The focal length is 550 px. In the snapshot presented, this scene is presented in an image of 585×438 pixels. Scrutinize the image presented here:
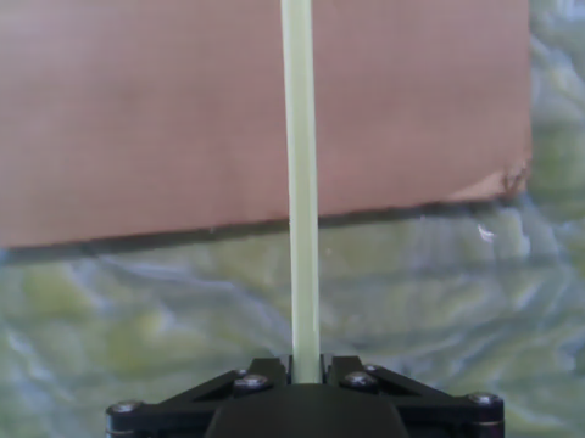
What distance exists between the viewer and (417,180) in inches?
11.63

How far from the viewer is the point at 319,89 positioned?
0.283m

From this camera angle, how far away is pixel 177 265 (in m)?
0.309

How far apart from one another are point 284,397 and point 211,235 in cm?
18.9

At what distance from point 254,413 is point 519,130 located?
0.236 m

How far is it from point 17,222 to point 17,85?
0.221 feet

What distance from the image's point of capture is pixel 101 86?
10.86 inches

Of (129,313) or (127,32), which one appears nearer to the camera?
(127,32)

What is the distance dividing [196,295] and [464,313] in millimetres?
158

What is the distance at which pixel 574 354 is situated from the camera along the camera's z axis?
33.7cm

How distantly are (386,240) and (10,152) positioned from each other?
0.660ft

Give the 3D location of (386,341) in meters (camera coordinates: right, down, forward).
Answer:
(0.056, 0.073, 0.327)

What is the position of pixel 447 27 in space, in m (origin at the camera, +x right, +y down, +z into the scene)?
(0.080, -0.099, 0.281)

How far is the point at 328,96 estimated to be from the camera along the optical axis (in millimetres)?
284

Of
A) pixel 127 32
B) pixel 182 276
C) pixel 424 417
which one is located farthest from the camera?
pixel 182 276

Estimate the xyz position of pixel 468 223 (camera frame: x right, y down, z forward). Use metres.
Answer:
(0.102, 0.002, 0.314)

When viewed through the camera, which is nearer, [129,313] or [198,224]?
[198,224]

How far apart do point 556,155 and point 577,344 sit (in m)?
0.120

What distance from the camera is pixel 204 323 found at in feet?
1.041

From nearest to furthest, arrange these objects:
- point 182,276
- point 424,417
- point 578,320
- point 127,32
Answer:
point 424,417 → point 127,32 → point 182,276 → point 578,320

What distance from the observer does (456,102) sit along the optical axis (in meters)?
0.288

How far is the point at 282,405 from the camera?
0.120 m

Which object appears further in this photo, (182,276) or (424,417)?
(182,276)
